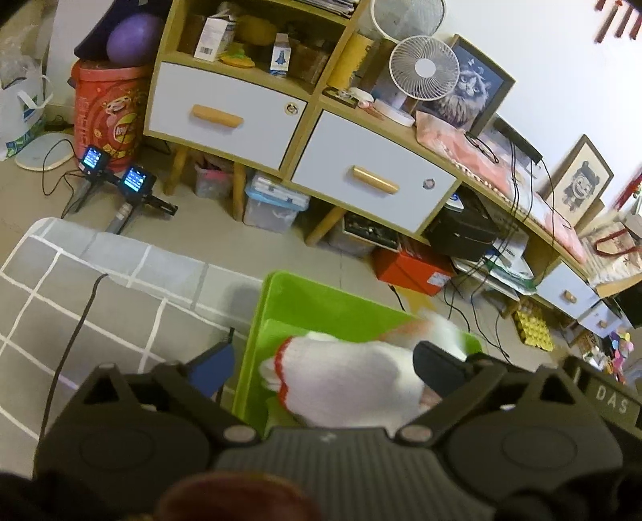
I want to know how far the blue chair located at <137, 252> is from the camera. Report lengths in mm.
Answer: blue chair not visible
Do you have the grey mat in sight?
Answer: yes
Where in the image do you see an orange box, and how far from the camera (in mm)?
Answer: <413, 268>, 897mm
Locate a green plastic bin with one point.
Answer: <317, 304>
